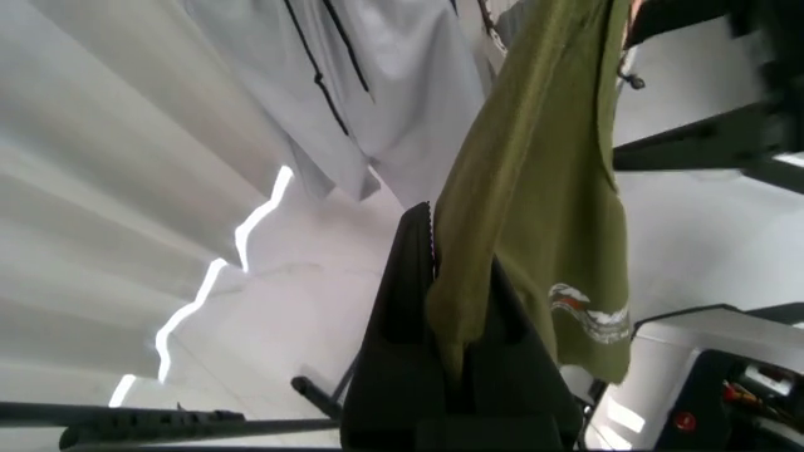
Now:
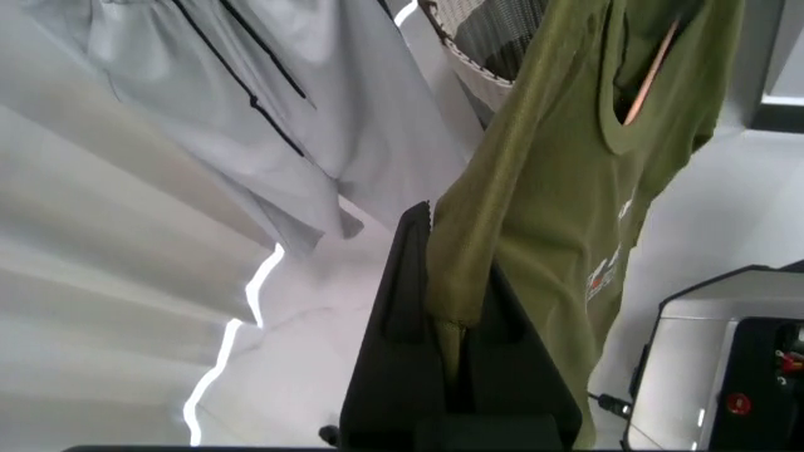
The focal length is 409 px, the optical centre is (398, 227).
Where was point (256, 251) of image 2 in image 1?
[253, 196]
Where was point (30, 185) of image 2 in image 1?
[41, 91]
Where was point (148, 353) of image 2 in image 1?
[132, 279]
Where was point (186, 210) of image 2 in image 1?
[192, 144]
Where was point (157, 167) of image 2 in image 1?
[171, 95]
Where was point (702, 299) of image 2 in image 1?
[675, 326]
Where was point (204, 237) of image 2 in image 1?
[204, 174]
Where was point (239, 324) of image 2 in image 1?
[223, 264]
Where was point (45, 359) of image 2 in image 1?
[32, 270]
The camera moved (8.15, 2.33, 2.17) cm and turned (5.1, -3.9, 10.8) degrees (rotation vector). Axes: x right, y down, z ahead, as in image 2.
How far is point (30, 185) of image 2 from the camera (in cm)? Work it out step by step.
Same point in image 1: (41, 91)
Lens distortion: small
With the camera's turn undone = (41, 91) rotated by (-5.1, 3.9, -10.8) degrees = (79, 198)
Disparity in x = 79 - 30 = 49 px
Pixels from centre = 79 - 398 = -319 px
Depth = (focal length × move right - pixels from centre × move ahead) / disparity = (409 × 8.15 - (-319) × 2.17) / 49 = (3333.35 - (-692.23)) / 49 = 4025.58 / 49 = 82.2 cm
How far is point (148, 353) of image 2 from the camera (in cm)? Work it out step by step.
Same point in image 1: (132, 279)
Lens distortion: small
With the camera's turn undone = (132, 279) rotated by (-5.1, 3.9, -10.8) degrees = (182, 359)
Disparity in x = 182 - 148 = 34 px
Pixels from centre = 182 - 398 = -216 px
Depth = (focal length × move right - pixels from centre × move ahead) / disparity = (409 × 8.15 - (-216) × 2.17) / 34 = (3333.35 - (-468.72)) / 34 = 3802.07 / 34 = 111.8 cm
